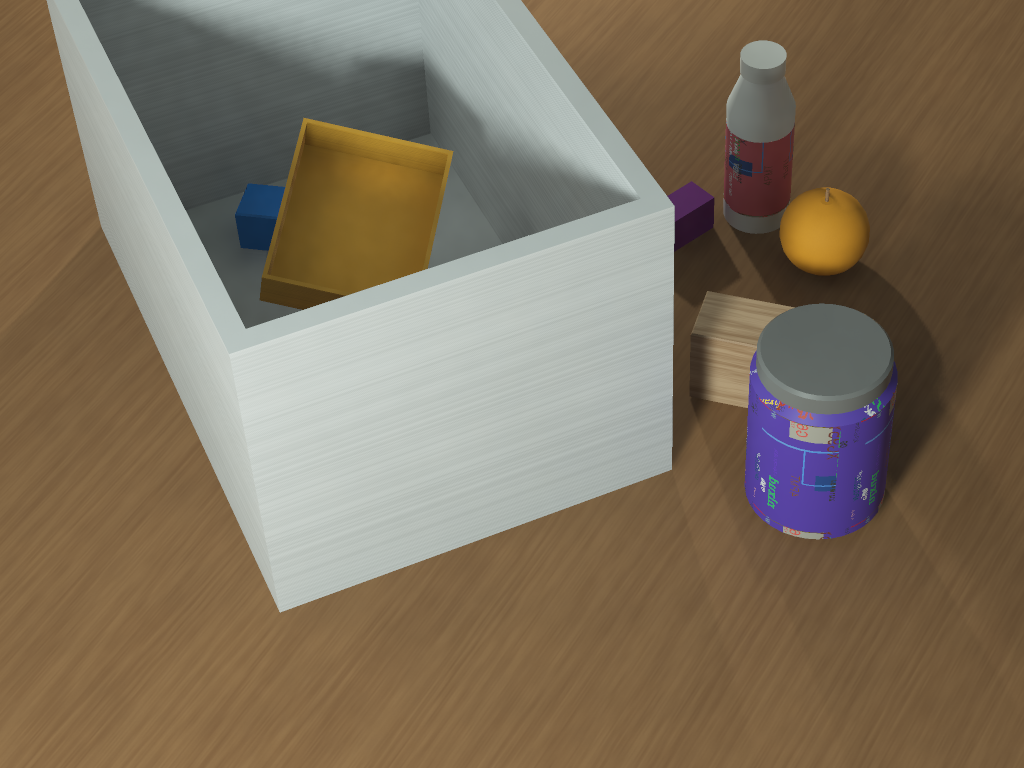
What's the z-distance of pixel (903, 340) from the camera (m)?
1.46 m
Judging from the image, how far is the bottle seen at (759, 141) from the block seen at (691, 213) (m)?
0.07 m
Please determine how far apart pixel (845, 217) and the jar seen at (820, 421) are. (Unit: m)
0.24 m
